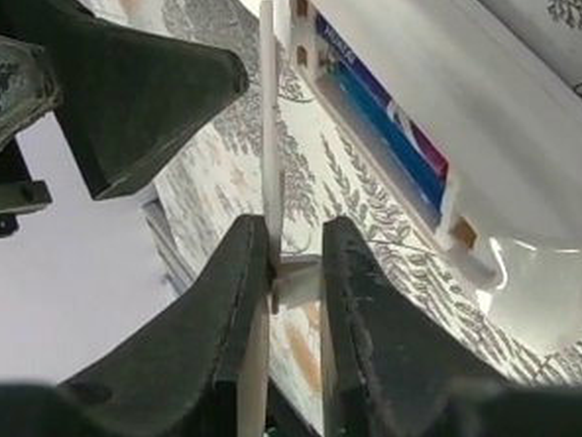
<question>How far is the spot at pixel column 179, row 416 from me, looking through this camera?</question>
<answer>approx. 0.067 metres</answer>
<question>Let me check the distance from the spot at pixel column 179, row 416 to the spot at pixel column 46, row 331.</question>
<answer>approx. 0.707 metres</answer>
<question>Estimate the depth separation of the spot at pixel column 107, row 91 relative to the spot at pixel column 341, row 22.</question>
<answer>approx. 0.119 metres</answer>
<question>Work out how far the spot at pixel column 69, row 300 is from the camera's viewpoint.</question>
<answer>approx. 0.740 metres</answer>
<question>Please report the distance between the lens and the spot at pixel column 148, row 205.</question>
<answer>approx. 0.729 metres</answer>
